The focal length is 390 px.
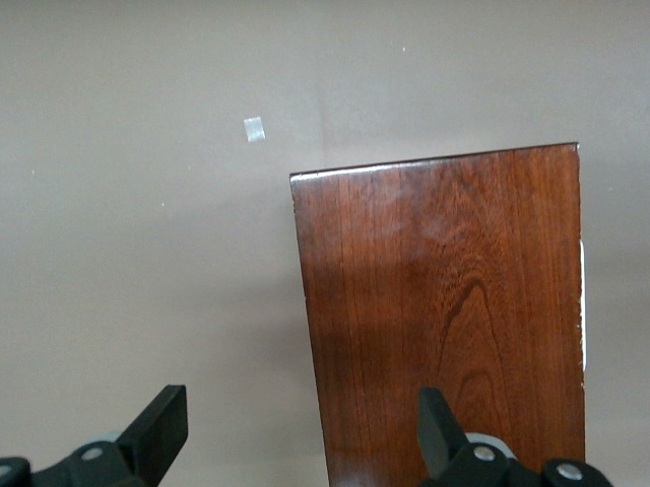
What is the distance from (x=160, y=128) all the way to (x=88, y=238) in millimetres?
188

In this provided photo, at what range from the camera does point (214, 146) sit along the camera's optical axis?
53.7cm

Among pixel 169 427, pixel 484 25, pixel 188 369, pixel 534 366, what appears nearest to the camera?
pixel 169 427

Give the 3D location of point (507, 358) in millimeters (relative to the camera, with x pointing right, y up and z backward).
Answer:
(169, -105, -370)

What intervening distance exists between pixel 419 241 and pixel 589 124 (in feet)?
1.24

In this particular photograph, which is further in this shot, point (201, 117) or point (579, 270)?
point (201, 117)

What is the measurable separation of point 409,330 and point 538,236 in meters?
0.14

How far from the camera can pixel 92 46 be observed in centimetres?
51.5

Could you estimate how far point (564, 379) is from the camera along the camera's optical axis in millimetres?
375

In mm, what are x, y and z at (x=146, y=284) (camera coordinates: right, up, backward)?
(-260, -53, -563)

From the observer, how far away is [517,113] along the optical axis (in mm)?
538

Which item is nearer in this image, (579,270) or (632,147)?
(579,270)

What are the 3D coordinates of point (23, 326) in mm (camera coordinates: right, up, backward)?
(-444, -114, -568)

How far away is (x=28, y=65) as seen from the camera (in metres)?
0.52

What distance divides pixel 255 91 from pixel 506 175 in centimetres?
34.6

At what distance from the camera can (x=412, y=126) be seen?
1.766 ft

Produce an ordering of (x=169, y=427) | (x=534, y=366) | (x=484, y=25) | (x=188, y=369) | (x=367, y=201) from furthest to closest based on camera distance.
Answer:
(x=188, y=369) > (x=484, y=25) > (x=534, y=366) > (x=367, y=201) > (x=169, y=427)

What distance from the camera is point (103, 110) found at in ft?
1.73

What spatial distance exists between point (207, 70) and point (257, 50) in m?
0.07

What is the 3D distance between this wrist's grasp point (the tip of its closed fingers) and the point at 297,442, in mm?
499

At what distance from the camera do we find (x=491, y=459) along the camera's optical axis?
0.10m

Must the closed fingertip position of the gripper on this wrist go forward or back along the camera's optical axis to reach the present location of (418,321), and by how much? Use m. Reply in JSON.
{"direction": "forward", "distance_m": 0.198}

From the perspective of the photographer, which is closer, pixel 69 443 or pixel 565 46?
pixel 565 46

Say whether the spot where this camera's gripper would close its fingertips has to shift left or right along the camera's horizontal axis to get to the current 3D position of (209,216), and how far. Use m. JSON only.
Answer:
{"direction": "left", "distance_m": 0.155}

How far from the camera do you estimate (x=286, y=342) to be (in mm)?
578

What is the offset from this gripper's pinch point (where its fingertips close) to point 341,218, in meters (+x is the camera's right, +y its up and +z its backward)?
(0.022, 0.088, -0.182)

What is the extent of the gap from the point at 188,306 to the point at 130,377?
5.63 inches
